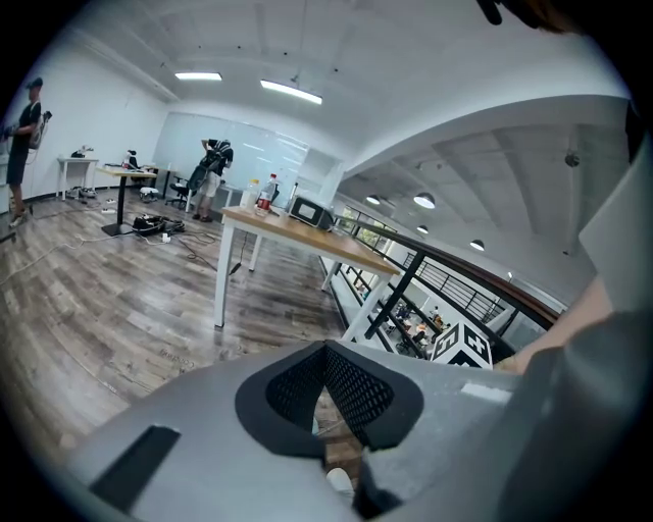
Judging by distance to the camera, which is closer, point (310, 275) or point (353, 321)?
point (353, 321)

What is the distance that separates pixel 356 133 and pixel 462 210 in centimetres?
474.3

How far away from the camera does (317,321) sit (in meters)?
1.39

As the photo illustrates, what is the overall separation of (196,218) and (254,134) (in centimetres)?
253.9

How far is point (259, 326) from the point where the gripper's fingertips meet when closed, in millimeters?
1149

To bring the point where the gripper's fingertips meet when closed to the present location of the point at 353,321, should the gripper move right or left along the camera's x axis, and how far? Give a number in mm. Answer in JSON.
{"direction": "right", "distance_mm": 196}

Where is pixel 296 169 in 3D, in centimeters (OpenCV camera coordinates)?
(-73.9, -237.2, 351.7)

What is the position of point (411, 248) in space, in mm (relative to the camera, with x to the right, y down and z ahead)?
(698, -123, 1155)

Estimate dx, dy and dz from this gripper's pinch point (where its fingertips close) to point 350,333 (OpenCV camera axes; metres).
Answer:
(0.176, 0.473, 0.972)

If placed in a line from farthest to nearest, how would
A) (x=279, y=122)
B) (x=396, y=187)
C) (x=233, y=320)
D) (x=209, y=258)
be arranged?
(x=396, y=187)
(x=279, y=122)
(x=209, y=258)
(x=233, y=320)

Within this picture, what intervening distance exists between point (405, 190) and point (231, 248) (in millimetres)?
6855

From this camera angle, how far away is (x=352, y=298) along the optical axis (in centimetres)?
187.8

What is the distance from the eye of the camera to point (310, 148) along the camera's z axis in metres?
3.37

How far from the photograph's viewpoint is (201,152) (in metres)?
2.80

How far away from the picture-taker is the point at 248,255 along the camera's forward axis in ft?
6.65

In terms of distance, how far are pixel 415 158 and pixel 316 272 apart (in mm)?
4180

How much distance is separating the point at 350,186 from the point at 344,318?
20.200ft

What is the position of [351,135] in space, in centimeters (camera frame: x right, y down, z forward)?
(65.7, -327.6, 323.9)

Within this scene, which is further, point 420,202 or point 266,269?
point 420,202

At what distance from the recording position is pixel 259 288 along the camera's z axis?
58.71 inches

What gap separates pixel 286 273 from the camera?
201.0 centimetres

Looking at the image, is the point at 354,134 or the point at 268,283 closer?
the point at 268,283

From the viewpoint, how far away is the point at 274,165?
3375 millimetres

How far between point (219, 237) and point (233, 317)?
69.14 inches

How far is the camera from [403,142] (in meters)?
1.52

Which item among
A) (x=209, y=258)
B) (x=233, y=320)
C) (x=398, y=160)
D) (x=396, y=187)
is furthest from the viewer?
(x=396, y=187)

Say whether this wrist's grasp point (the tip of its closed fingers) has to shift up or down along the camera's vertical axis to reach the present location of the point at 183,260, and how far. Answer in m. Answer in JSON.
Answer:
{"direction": "up", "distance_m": 0.083}
